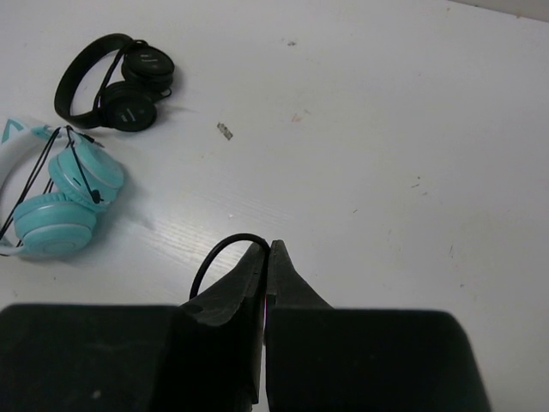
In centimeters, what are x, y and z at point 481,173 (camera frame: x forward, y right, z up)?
(40.7, 24.4, 3.6)

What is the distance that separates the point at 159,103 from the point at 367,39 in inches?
12.36

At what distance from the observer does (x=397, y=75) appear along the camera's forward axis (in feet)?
1.51

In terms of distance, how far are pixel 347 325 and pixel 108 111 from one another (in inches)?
18.64

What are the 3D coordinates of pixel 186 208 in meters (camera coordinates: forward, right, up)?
(0.432, -0.123, -0.006)

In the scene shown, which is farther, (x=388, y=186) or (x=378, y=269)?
(x=388, y=186)

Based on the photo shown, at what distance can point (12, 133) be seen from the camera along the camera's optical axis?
0.46m

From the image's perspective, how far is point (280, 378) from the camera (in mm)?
29

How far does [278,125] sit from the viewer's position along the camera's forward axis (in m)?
0.46

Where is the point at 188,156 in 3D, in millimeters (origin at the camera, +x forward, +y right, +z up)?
(455, -127, 63)

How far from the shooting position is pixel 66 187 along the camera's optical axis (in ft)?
1.23

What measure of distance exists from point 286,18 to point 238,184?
27.5 centimetres

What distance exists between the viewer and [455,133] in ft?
1.40

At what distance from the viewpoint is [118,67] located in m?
0.51

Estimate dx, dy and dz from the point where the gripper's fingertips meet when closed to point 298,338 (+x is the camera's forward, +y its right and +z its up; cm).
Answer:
(-11.8, 0.7, 0.6)

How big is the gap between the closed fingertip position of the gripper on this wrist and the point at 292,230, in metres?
0.26

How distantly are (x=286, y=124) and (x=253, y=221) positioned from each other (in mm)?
139

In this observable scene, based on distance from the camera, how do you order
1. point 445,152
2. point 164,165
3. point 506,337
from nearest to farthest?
point 506,337, point 445,152, point 164,165

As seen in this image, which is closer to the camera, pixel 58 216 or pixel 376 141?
pixel 58 216

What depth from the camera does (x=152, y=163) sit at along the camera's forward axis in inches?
17.98

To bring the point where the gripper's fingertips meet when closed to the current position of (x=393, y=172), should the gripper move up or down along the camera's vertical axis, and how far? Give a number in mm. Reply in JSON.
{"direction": "up", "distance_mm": 58}

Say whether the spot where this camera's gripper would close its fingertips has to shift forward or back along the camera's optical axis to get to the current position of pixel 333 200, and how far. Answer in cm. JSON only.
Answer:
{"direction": "forward", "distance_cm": 26.7}

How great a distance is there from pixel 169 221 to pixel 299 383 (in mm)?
426

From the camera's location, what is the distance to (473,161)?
0.41 metres

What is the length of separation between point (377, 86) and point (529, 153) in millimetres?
205

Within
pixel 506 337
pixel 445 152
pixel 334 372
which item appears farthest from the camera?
pixel 445 152

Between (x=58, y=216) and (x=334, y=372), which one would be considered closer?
(x=334, y=372)
